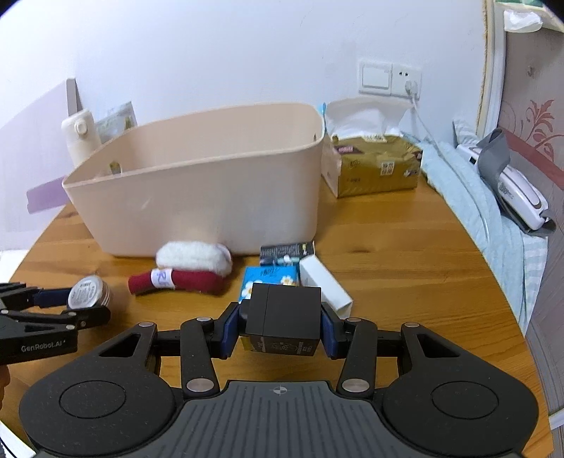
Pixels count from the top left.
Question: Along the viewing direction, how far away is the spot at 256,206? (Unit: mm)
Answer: 218 mm

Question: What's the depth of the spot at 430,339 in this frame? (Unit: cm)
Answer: 7.6 cm

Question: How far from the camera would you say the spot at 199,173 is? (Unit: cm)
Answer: 19.2 cm

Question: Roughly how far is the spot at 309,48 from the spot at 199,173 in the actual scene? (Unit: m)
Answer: 0.516 m

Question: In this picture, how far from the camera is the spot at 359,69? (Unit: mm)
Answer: 506 mm

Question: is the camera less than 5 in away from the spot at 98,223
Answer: no

